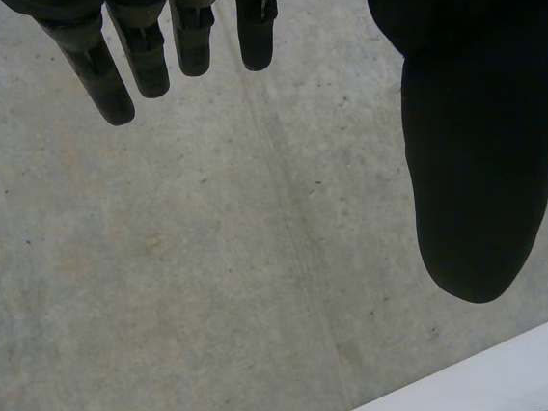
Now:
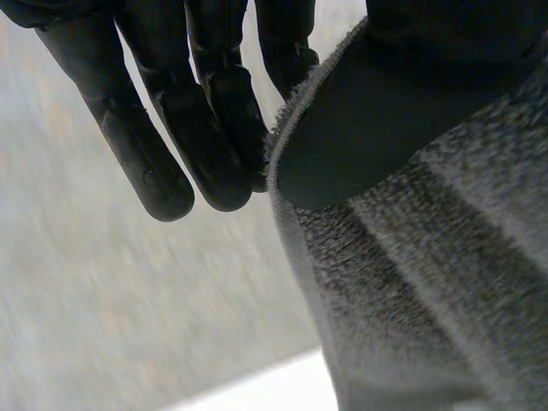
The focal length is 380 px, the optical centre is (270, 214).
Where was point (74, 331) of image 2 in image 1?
[132, 409]
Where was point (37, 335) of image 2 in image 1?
out of view
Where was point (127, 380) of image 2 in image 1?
out of view
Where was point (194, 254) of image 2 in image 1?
[228, 340]
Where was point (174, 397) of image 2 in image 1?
out of view
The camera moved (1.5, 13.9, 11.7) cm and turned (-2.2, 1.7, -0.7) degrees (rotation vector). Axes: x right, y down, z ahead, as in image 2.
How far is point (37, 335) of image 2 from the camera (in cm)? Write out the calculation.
In image 1: out of view, so can't triangulate
Depth by eye ≈ 50.9 cm
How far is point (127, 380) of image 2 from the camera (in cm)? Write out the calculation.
In image 1: out of view, so can't triangulate
Depth by eye ≈ 53.0 cm
